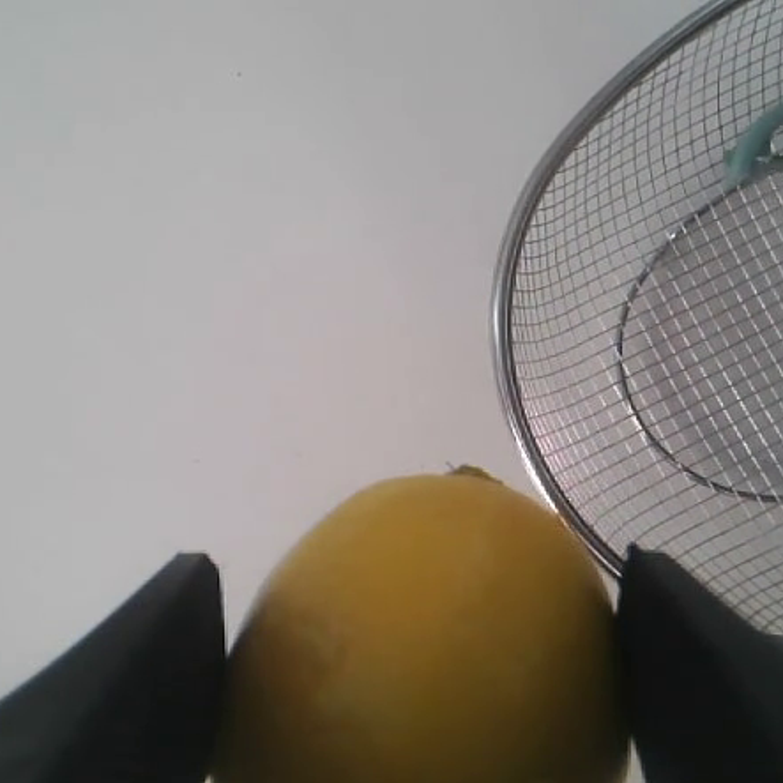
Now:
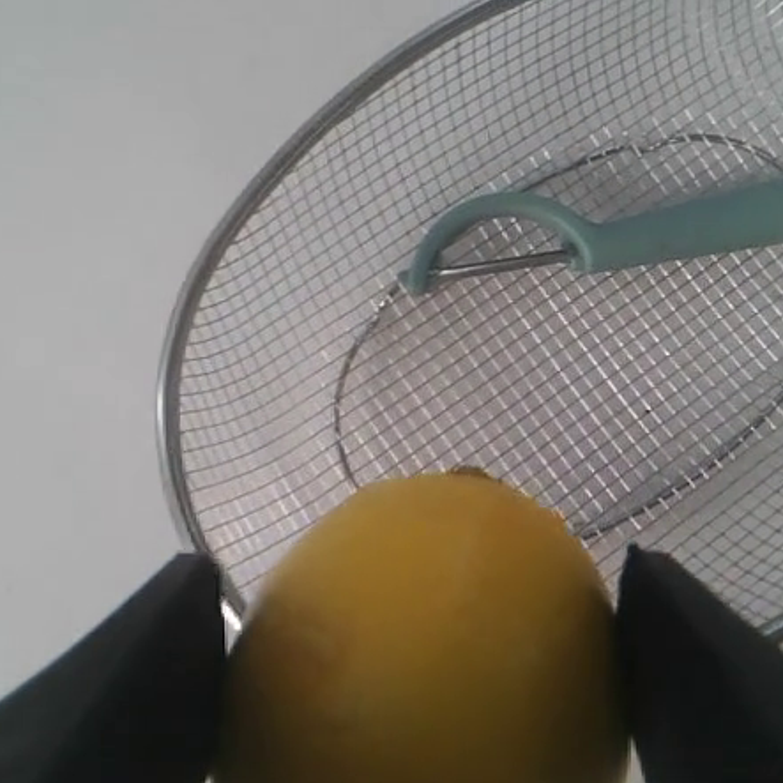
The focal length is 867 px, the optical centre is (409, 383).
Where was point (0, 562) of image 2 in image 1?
[285, 431]
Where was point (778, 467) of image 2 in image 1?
out of view
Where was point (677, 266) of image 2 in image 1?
out of view
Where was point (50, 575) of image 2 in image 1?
[328, 450]
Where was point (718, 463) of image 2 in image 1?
out of view
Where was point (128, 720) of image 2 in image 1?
on the gripper
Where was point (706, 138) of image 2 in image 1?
out of view
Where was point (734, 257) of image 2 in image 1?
out of view
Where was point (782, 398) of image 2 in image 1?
out of view
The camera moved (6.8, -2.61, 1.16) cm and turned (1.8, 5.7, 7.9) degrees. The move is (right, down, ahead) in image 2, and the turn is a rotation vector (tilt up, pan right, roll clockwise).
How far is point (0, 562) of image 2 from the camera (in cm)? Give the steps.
Same point in image 1: (285, 431)
Lens distortion: small
With the camera's turn undone = (285, 431) rotated by (-1.8, -5.7, -7.9) degrees = (205, 482)
Shift in x = 205 − 0 = 205 px
Pixels from centre = 205 − 409 = -204 px
Depth = (focal length × move right − pixels from centre × move ahead) / shift = (867 × 6.8 − (-204) × 1.16) / 205 = (5895.6 − (-236.64)) / 205 = 6132.24 / 205 = 29.9 cm
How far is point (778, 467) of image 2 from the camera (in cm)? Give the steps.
Same point in image 1: out of view, so can't triangulate
Estimated depth ≈ 32.0 cm
